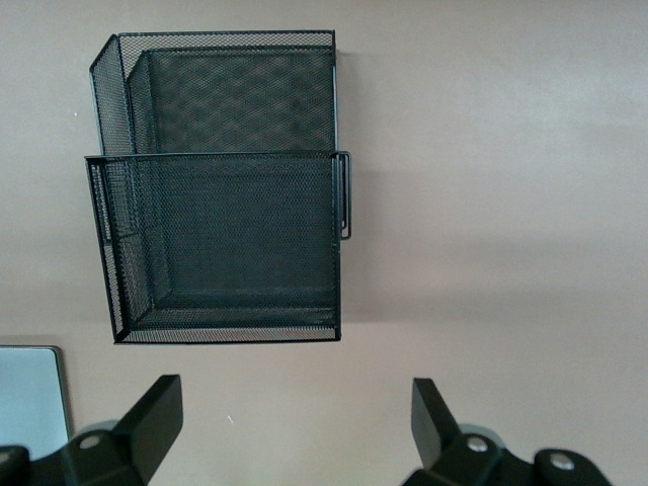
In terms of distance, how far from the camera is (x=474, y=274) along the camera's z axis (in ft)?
1.83

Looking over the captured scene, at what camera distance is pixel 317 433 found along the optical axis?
616 millimetres

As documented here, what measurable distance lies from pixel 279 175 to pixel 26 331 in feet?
1.47

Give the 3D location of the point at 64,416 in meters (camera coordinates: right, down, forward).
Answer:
(-0.408, 0.268, 0.604)

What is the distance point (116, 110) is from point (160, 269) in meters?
0.21

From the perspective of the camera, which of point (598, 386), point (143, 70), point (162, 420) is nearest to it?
point (162, 420)

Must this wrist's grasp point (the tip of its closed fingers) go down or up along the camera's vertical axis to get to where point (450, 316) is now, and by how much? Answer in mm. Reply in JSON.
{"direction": "down", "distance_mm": 45}

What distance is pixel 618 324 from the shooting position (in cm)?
57.5

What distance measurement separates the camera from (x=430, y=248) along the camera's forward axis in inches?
21.70

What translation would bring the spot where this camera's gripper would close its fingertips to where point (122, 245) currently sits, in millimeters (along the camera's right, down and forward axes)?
(-219, -59, 273)

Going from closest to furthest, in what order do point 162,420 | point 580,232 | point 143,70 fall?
point 162,420
point 143,70
point 580,232

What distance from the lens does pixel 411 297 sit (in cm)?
56.6

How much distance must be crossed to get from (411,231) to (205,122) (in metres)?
0.31

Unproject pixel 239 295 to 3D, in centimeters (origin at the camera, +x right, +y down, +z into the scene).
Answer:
(-12.3, 7.2, 55.6)

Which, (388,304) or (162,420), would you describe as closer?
(162,420)

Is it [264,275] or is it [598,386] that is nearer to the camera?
[264,275]

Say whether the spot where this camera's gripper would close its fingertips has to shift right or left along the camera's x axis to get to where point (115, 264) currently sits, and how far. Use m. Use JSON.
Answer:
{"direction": "left", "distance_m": 0.216}

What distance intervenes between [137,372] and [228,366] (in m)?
0.14

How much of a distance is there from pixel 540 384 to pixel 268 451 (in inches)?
17.19

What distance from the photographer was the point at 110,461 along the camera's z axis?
0.323ft

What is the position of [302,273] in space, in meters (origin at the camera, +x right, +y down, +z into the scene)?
(-0.034, 0.041, 0.548)

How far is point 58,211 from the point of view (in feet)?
1.77

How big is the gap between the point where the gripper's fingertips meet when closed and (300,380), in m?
0.46

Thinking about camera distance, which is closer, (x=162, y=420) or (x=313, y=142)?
(x=162, y=420)

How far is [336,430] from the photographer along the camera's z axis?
61.5cm

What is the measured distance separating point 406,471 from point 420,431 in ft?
1.93

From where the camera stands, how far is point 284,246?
54.0 cm
